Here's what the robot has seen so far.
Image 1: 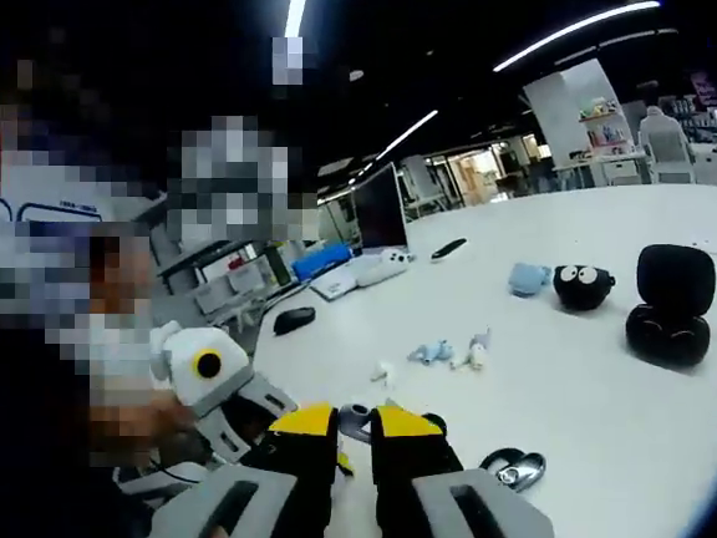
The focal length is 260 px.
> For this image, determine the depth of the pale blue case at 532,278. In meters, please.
0.269 meters
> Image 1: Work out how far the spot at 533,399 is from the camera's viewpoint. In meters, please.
0.141 meters
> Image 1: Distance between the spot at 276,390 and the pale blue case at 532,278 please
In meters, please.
0.306 meters
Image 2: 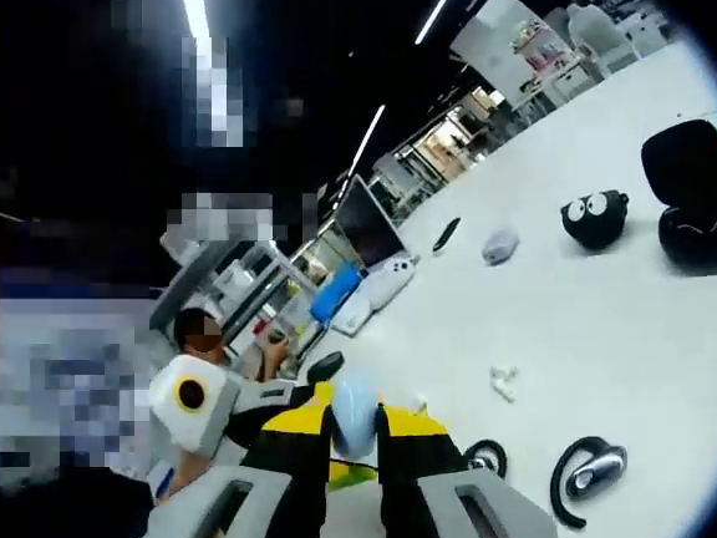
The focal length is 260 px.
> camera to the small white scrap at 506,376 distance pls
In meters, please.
0.158 meters
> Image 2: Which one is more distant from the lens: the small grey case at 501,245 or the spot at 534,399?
the small grey case at 501,245
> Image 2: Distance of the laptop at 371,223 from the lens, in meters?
0.718 meters
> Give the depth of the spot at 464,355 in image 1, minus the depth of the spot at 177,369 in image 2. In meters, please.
0.083 meters
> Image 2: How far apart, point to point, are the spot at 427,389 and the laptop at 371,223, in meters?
0.543 meters
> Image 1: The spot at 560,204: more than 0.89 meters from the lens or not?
no
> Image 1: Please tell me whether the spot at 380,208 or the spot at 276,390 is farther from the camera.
the spot at 380,208
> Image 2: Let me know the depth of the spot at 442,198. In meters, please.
1.099 meters
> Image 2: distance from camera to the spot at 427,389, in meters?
0.232 meters
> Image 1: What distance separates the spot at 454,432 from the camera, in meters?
0.150 meters
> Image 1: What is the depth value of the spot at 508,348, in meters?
0.209 meters
